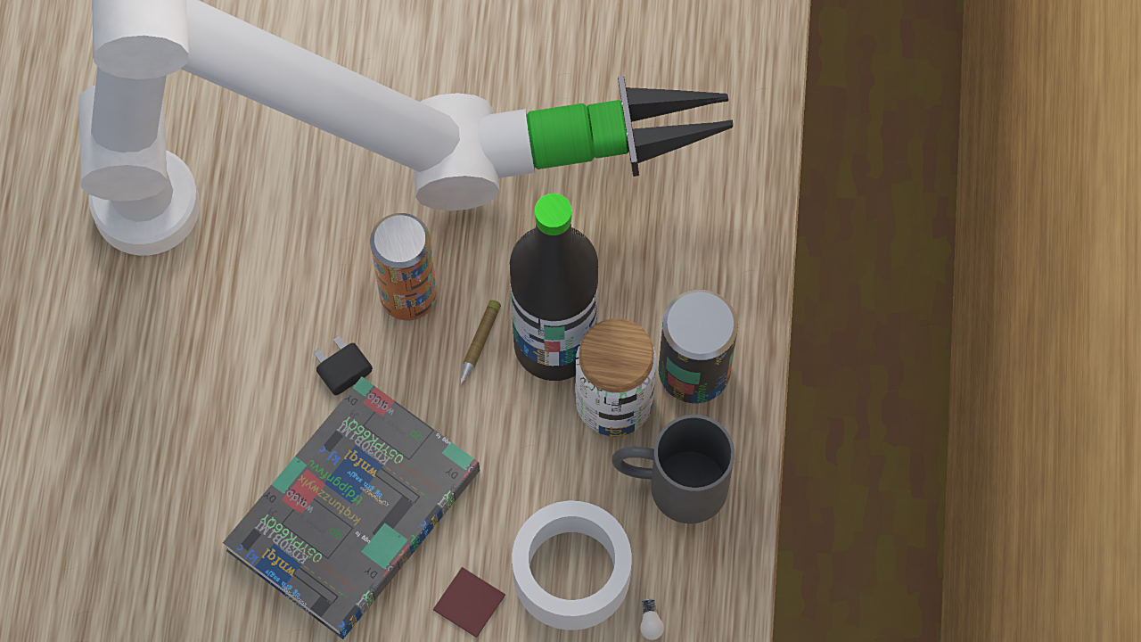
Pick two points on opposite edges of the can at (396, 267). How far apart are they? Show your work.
Actual span ≈ 5.1 cm
Endpoints: (375, 271), (432, 261)
Apparent span = √((432 - 375)² + (271 - 261)²) = 58 px
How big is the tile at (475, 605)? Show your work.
Actual span ≈ 4.6 cm
Endpoints: (448, 588), (491, 616)
Apparent span = √((491 - 448)² + (616 - 588)²) = 51 px
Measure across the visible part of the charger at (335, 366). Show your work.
Actual span ≈ 4.2 cm
Endpoints: (321, 377), (359, 350)
Apparent span = √((359 - 321)² + (377 - 350)²) = 47 px
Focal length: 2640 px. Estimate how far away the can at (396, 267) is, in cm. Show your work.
Depth = focal length × actual span / apparent span = 2640 × 5.1 / 58 = 232.1 cm
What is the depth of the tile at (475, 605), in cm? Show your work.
Depth = focal length × actual span / apparent span = 2640 × 4.6 / 51 = 238.1 cm
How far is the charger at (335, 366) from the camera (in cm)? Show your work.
Depth = focal length × actual span / apparent span = 2640 × 4.2 / 47 = 235.9 cm
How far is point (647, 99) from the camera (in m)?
2.398
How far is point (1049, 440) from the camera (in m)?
2.468
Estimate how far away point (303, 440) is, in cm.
239.7
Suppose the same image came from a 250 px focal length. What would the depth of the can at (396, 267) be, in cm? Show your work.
Depth = focal length × actual span / apparent span = 250 × 5.1 / 58 = 22.0 cm
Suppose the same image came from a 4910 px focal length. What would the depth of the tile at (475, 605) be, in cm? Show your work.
Depth = focal length × actual span / apparent span = 4910 × 4.6 / 51 = 442.9 cm
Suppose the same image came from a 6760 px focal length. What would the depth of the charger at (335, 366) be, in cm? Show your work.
Depth = focal length × actual span / apparent span = 6760 × 4.2 / 47 = 604.1 cm
